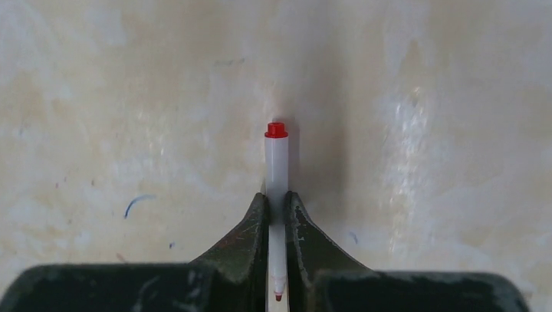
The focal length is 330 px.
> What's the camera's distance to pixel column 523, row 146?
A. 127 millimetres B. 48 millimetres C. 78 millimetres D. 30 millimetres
A
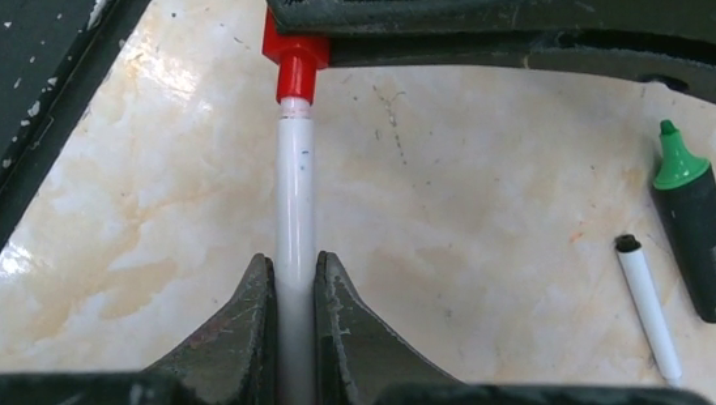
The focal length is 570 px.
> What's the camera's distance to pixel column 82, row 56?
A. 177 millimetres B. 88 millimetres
A
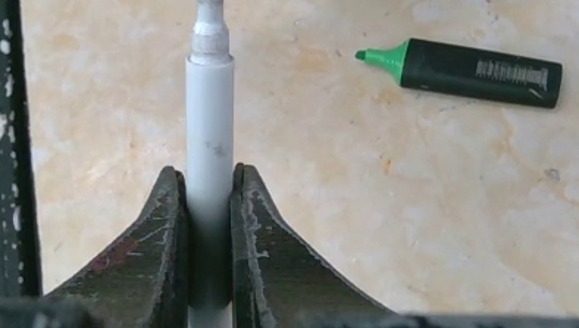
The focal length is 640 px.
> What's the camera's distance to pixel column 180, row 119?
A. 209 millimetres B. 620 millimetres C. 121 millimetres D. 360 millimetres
D
